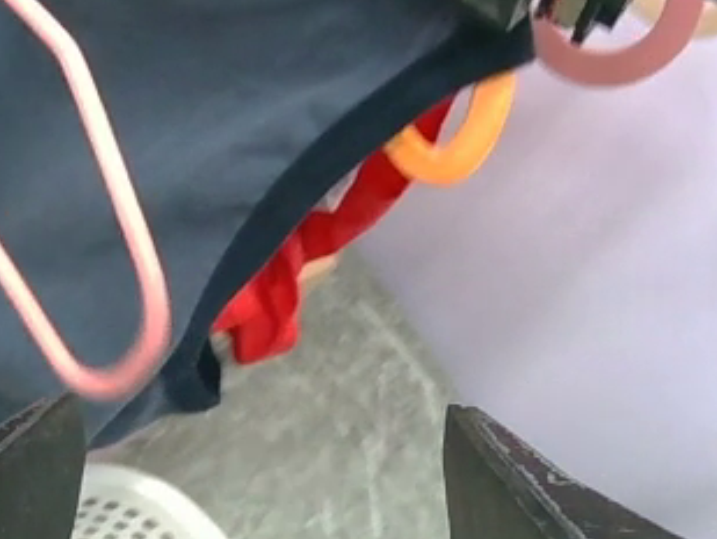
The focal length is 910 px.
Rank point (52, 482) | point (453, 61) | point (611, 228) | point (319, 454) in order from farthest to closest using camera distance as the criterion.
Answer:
1. point (611, 228)
2. point (319, 454)
3. point (453, 61)
4. point (52, 482)

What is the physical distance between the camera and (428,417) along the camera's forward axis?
2.561 feet

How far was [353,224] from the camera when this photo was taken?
1.917ft

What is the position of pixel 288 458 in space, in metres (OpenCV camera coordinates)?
(-0.051, 0.138, 0.657)

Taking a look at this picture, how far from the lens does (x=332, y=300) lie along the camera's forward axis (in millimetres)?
796

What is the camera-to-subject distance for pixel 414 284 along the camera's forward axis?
86.2 cm

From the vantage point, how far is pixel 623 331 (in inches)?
30.05

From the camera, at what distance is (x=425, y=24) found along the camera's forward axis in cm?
28.1

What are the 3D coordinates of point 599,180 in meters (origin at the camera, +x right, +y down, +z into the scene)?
(0.192, -0.071, 0.744)

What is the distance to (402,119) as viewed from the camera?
0.957 ft

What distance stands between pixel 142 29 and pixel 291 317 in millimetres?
266

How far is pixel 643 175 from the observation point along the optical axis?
0.725m

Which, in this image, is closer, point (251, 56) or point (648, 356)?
point (251, 56)

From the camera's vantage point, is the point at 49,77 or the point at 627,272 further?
the point at 627,272

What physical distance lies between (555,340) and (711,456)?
0.155m

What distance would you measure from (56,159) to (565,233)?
1.606 feet

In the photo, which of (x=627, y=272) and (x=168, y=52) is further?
(x=627, y=272)

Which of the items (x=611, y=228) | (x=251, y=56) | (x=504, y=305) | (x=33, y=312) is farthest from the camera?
(x=504, y=305)

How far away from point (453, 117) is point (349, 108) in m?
0.036

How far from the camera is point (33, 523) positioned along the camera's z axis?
0.388 feet

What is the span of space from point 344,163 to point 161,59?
86 millimetres

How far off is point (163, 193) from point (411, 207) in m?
0.519

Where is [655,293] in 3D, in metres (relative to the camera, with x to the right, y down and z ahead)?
(0.237, 0.020, 0.742)
